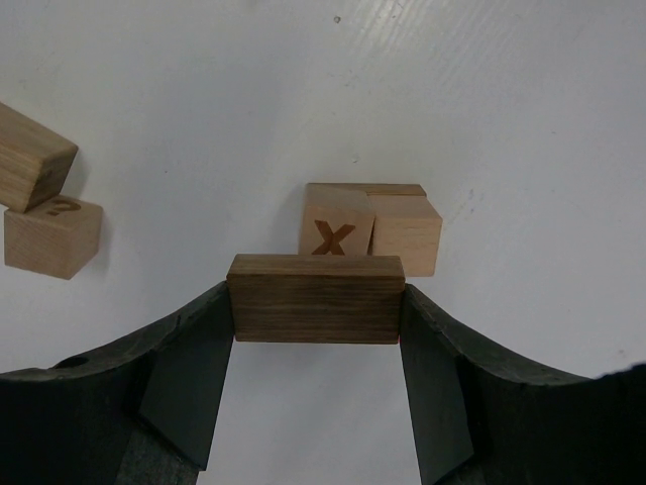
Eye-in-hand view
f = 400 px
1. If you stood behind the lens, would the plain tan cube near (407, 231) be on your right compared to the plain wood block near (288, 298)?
Yes
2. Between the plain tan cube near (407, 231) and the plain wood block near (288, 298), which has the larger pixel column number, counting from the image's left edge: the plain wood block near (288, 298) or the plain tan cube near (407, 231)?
The plain tan cube
